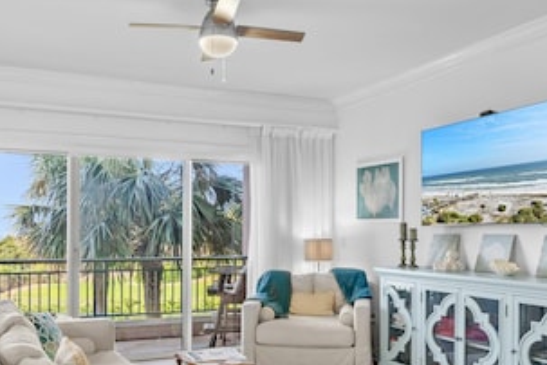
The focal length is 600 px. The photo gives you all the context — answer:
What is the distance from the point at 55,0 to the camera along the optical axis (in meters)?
3.66

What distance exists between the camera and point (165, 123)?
571 cm

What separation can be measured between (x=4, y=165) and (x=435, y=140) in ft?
11.9

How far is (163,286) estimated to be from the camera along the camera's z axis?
18.9ft

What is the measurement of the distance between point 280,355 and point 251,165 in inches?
80.4

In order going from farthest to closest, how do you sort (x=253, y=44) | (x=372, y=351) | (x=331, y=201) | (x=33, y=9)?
(x=331, y=201) → (x=372, y=351) → (x=253, y=44) → (x=33, y=9)

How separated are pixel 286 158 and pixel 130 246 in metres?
1.79

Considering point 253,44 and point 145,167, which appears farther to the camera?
point 145,167

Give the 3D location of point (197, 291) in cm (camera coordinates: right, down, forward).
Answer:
(-76, 109, 585)

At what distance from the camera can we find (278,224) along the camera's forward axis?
608 cm

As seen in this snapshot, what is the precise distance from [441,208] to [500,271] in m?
0.81

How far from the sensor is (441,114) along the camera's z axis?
5006mm

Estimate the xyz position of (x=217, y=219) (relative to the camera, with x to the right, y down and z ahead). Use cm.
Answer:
(-57, 39, 604)

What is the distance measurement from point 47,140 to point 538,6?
3.90 m

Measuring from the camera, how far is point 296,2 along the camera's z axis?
3.75 meters

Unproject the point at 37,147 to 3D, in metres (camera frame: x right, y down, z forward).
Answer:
(-2.06, -0.30, 5.19)

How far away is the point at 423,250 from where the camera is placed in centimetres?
507

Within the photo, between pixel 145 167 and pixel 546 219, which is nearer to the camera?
pixel 546 219

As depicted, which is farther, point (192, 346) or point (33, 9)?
point (192, 346)

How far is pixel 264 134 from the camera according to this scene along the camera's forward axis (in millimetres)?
6085

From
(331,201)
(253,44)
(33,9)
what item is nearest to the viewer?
(33,9)

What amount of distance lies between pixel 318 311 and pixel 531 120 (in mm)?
2404

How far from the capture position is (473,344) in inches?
158
